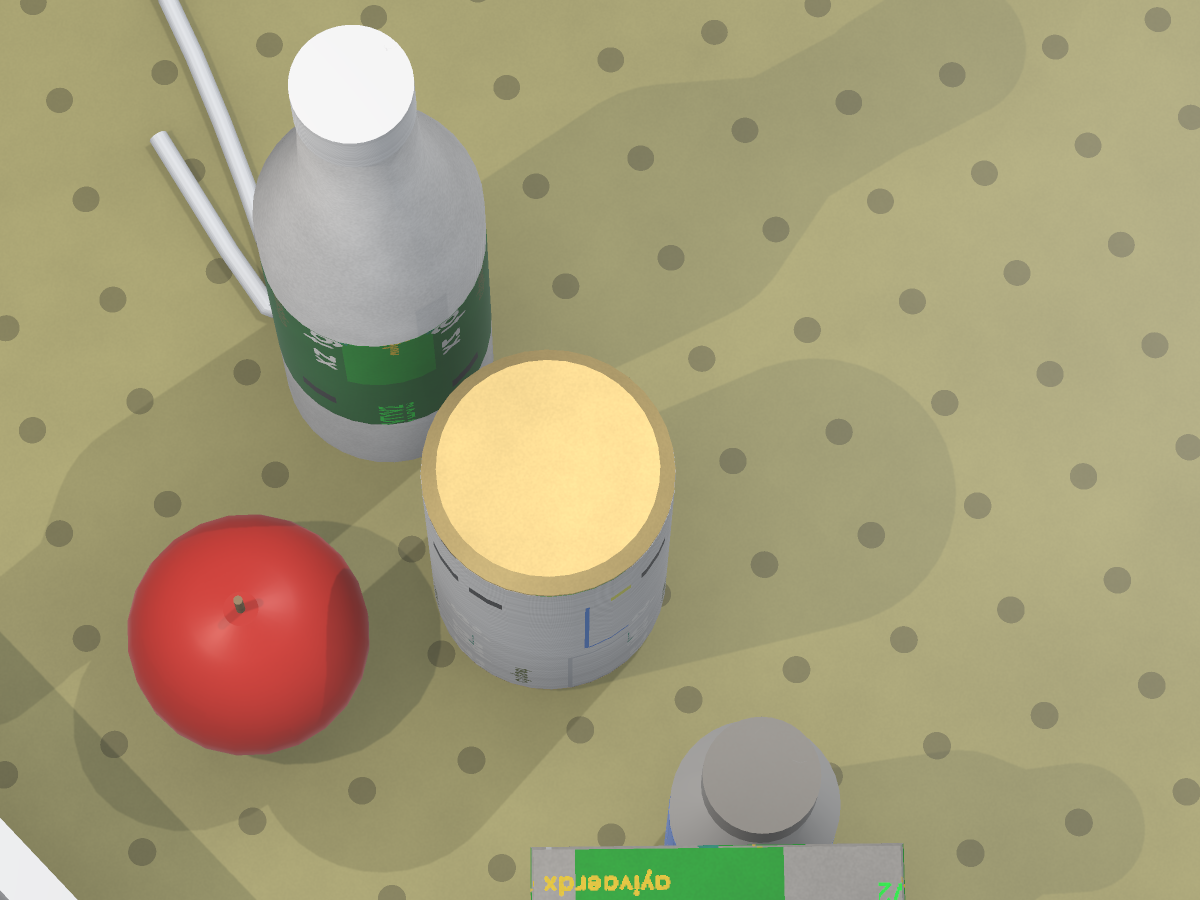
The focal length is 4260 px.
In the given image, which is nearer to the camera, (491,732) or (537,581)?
(537,581)

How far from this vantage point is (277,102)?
125.4cm

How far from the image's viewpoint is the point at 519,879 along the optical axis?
1193 millimetres

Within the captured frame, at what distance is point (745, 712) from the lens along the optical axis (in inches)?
47.49

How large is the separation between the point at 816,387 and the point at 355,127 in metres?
0.26

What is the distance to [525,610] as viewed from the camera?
1.11 meters

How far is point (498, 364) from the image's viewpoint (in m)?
1.11

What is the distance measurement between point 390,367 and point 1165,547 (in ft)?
0.79

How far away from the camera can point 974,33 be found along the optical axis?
4.138 feet

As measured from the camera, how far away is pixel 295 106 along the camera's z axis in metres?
1.01

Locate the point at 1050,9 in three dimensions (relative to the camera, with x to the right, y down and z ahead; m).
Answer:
(0.134, -0.131, 1.264)

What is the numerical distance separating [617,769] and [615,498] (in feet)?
0.43

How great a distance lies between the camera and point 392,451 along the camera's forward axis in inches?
47.78

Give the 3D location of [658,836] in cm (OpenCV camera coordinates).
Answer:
(1.6, 10.9, 119.7)

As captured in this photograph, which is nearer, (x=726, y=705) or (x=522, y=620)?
(x=522, y=620)

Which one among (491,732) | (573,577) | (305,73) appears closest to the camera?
(305,73)

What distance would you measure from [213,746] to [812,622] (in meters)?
0.17

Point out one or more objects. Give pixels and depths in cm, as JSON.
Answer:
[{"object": "bottle", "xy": [753, 789], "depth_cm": 107.3}]
